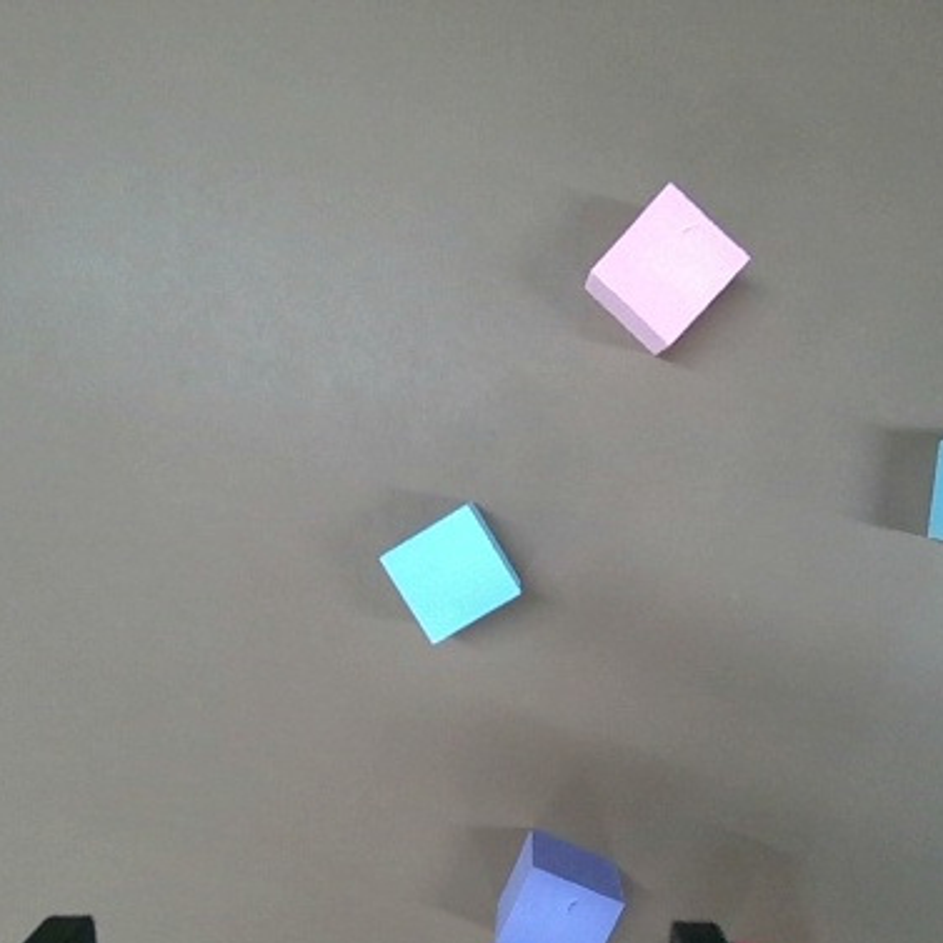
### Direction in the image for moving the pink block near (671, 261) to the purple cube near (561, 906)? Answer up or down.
Down

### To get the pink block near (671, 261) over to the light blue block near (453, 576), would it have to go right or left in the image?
Left

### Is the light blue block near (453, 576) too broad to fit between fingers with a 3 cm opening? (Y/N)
Y

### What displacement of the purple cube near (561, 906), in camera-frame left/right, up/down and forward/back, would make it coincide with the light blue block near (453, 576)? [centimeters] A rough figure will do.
Left 7 cm, up 20 cm, back 3 cm

